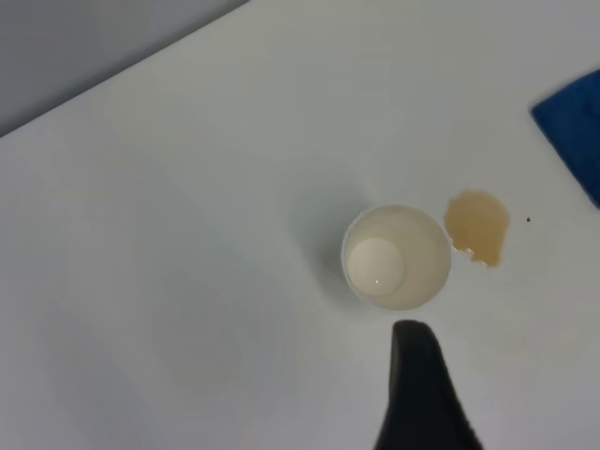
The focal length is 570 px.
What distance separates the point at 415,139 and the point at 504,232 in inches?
5.17

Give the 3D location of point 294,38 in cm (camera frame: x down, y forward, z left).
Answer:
(-20.4, 60.9, 1.2)

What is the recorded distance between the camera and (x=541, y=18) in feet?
2.05

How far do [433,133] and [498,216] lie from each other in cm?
10.8

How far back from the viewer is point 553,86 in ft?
2.01

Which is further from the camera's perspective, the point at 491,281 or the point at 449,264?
the point at 491,281

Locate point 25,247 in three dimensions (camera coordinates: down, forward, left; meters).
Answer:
(0.015, 0.565, 0.273)

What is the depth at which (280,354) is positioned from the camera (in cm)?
55.8

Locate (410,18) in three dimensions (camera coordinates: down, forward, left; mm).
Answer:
(-228, 617, -111)

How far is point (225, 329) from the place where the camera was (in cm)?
56.0

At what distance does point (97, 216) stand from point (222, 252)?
12.8cm

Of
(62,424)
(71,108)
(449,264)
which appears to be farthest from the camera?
(71,108)

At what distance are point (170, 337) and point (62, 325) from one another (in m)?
0.10

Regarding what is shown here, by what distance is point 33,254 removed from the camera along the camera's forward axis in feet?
1.85

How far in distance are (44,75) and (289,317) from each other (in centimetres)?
33.0

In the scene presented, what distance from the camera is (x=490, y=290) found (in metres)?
0.58

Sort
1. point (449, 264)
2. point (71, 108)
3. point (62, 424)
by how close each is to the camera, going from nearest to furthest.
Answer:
1. point (449, 264)
2. point (62, 424)
3. point (71, 108)

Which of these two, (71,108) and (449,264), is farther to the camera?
(71,108)

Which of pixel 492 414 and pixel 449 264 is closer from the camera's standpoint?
pixel 449 264

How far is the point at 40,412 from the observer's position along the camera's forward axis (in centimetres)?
54.3

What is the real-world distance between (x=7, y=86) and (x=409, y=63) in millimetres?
395

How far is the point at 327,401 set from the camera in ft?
1.81

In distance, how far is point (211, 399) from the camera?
549mm
